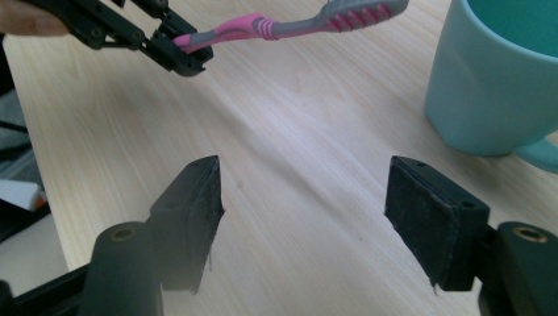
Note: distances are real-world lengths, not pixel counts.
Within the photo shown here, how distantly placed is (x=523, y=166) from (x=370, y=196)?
0.100m

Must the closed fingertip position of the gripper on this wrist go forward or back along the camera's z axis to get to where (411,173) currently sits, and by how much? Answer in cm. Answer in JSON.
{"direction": "back", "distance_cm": 2.4}

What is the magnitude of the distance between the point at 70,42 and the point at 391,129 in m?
0.379

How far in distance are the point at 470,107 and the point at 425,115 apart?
2.44 inches

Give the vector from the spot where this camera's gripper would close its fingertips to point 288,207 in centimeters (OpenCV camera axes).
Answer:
(-0.1, 3.0, 9.8)

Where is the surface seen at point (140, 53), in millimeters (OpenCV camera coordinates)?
(-151, -114, 312)

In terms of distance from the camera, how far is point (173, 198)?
0.245 feet

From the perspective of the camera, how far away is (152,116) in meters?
0.273

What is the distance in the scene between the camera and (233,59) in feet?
0.923

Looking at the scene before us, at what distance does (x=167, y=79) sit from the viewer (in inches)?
11.44

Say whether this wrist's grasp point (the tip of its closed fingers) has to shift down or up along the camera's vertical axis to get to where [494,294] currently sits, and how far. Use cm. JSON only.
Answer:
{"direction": "down", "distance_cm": 2.4}

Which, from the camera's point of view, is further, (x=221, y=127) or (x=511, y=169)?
(x=221, y=127)

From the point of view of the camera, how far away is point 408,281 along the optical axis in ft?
0.579

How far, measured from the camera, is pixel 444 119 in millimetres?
187

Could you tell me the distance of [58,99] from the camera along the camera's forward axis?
31.2 centimetres

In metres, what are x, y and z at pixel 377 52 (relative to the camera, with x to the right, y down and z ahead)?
(0.086, -0.092, 0.247)

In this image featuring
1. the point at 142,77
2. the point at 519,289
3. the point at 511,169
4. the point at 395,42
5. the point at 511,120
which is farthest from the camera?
the point at 142,77

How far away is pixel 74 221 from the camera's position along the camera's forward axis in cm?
24.3

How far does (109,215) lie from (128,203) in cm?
1.8

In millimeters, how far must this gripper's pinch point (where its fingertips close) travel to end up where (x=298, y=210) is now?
101

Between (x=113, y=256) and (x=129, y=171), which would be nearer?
(x=113, y=256)

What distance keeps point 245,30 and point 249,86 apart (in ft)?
0.359

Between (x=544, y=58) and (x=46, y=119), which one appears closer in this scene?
(x=544, y=58)

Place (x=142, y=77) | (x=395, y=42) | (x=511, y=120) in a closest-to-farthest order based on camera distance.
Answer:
(x=511, y=120) → (x=395, y=42) → (x=142, y=77)

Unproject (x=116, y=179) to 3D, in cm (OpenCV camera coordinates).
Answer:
(-14.2, 1.9, 24.9)

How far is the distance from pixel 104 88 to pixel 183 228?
0.975 ft

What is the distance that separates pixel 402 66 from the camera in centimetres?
23.7
